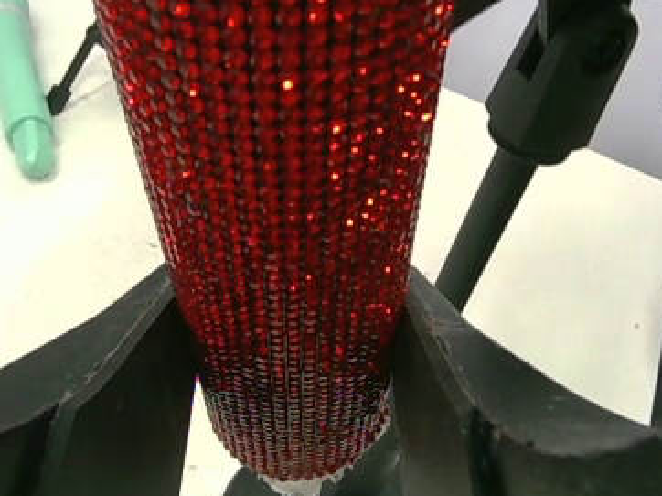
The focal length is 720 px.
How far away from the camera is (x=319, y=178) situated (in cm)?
7.9

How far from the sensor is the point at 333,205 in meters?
0.083

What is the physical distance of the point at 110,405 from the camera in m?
0.088

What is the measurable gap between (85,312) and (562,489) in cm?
38.9

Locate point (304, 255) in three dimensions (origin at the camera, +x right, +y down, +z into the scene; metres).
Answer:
(-0.003, 0.001, 0.090)

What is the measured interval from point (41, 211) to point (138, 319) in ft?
1.240

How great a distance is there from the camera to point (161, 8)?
0.063m

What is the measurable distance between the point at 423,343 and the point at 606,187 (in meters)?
0.545

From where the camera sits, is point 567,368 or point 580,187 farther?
point 580,187

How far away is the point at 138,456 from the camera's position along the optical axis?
10.2cm

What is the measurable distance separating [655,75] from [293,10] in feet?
2.163

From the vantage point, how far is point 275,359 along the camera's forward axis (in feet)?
0.356

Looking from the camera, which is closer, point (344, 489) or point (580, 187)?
point (344, 489)

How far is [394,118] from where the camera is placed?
3.03 inches

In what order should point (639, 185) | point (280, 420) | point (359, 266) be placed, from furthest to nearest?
point (639, 185)
point (280, 420)
point (359, 266)

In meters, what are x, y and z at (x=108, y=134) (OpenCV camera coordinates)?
(-0.162, -0.083, 0.518)

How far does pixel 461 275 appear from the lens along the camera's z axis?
0.737 feet

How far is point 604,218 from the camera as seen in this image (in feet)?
1.857

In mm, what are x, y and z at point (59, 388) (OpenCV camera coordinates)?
(-31, 16, 82)

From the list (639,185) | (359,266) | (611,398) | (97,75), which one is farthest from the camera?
(639,185)

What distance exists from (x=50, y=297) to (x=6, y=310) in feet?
0.078

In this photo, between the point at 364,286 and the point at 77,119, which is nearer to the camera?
the point at 364,286

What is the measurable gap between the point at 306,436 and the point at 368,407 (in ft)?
0.039
